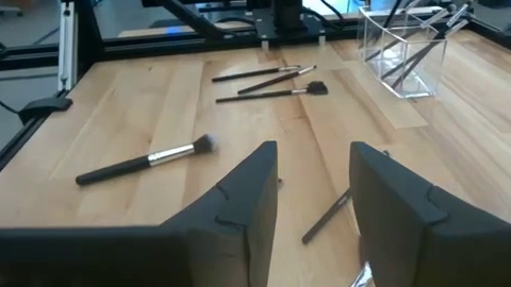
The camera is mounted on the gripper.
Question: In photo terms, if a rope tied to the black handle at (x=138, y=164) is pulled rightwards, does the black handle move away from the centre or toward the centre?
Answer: toward the centre

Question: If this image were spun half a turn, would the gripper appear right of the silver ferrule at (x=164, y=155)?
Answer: no

